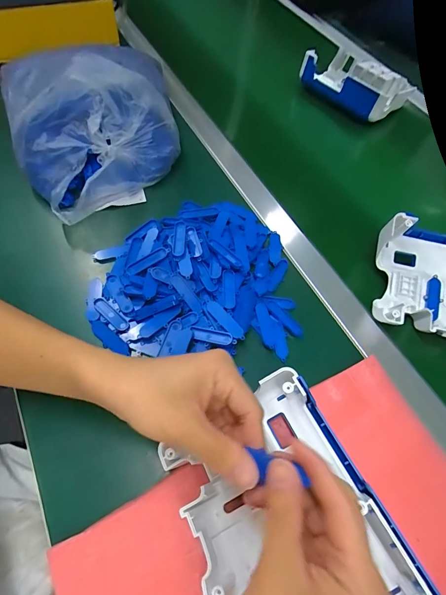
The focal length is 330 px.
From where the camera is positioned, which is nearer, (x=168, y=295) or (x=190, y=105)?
(x=168, y=295)

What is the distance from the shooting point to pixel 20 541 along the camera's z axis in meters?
0.343

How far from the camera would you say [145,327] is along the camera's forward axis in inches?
14.33

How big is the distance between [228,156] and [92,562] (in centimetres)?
132.6

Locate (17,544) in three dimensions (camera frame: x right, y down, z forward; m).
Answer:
(-0.211, 0.253, 0.340)

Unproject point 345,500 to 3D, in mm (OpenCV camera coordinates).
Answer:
(65, 108, 177)

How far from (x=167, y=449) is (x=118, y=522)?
0.078m

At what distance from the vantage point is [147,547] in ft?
0.895

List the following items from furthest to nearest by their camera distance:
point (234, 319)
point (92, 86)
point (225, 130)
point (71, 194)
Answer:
point (225, 130) → point (71, 194) → point (92, 86) → point (234, 319)

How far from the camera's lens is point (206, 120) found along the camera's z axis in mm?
1164

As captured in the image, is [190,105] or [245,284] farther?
[190,105]

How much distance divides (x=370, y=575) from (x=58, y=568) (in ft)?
0.790

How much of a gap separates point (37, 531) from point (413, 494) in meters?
0.381

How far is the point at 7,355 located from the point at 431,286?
0.450 m

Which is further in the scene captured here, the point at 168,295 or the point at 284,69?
the point at 284,69

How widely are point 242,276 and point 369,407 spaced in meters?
0.194

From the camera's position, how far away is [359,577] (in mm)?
156

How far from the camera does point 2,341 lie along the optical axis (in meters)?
0.282

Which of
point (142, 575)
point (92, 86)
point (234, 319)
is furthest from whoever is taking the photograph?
point (92, 86)

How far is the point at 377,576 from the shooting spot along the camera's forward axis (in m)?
0.157

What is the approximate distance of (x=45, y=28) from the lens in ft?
2.017

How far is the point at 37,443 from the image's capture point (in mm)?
298

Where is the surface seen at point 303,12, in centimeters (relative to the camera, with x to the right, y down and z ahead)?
(21.9, -78.1, 90.8)
